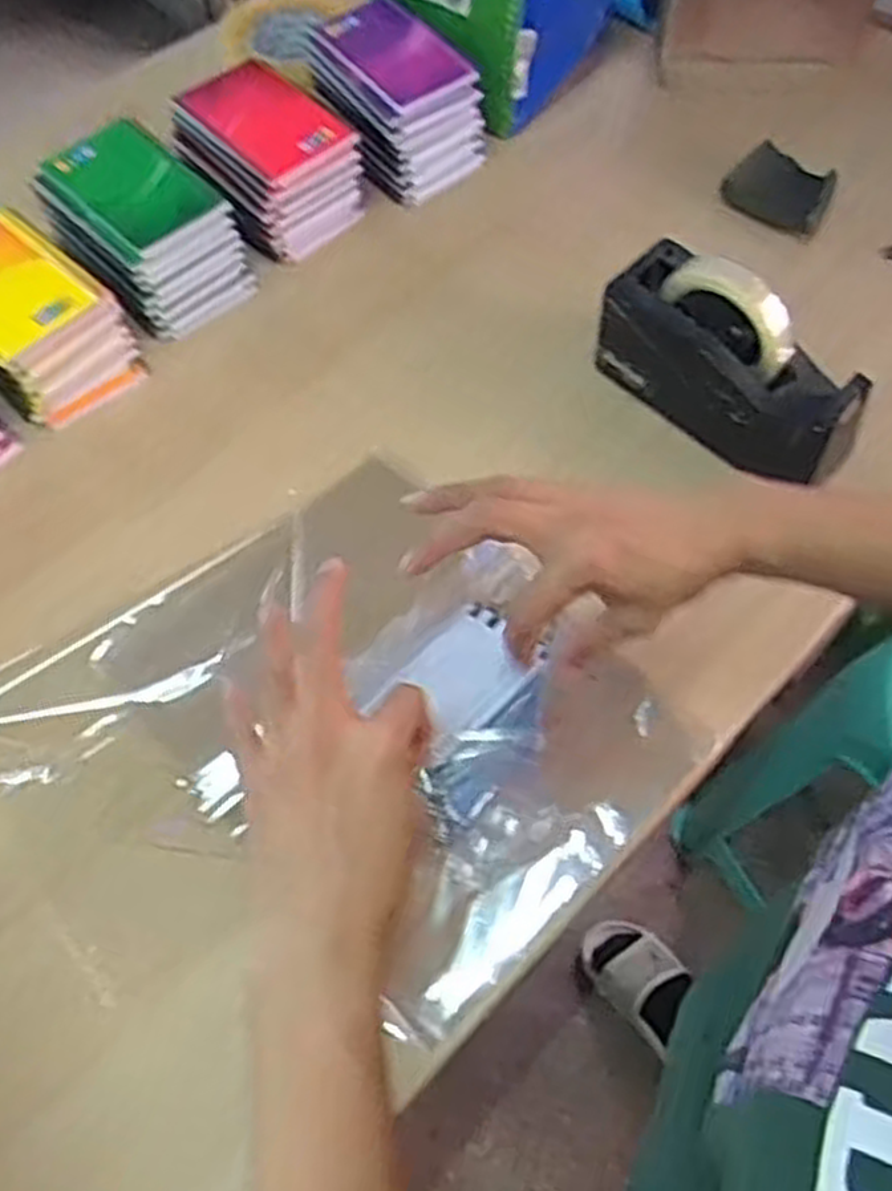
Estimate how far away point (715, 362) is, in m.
0.719
